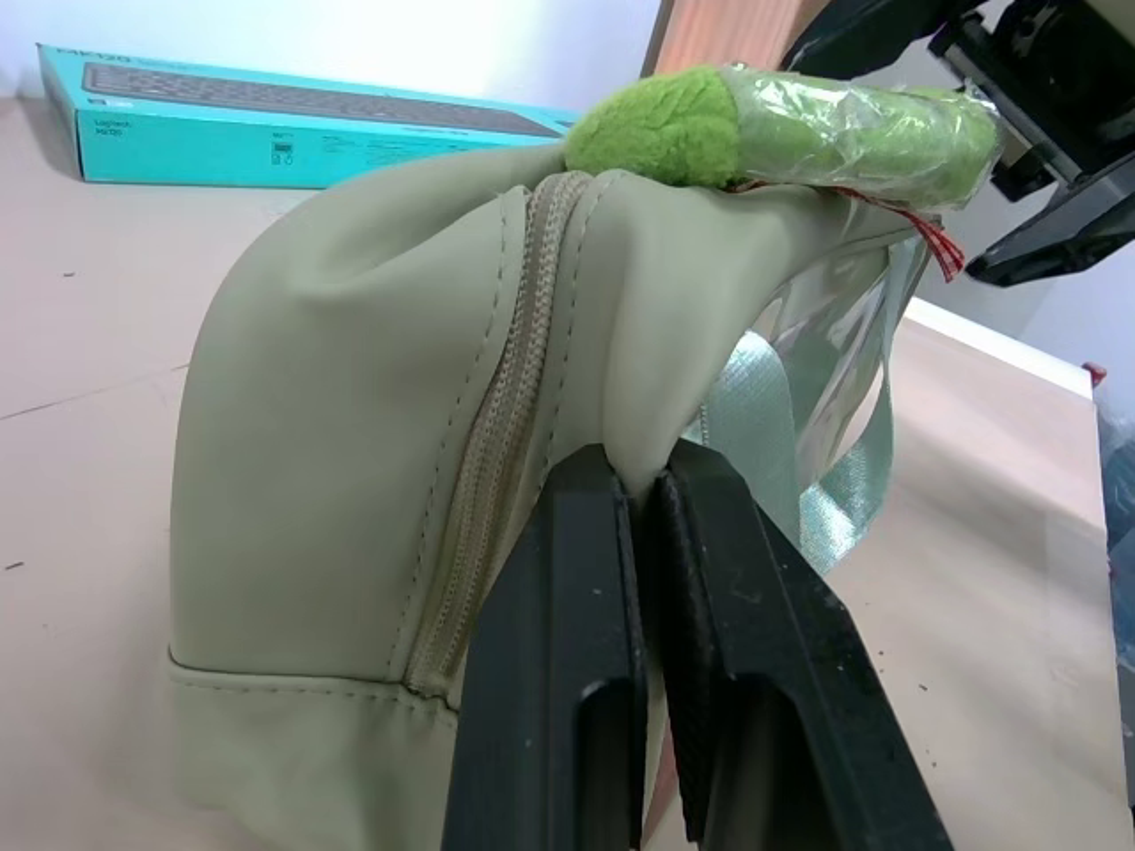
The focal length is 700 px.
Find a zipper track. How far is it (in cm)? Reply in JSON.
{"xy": [479, 509], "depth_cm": 10.2}
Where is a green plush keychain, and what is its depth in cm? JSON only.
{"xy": [706, 124], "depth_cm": 9.9}
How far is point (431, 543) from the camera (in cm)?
10.3
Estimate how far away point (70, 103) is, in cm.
39.7
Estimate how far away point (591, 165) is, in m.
0.106
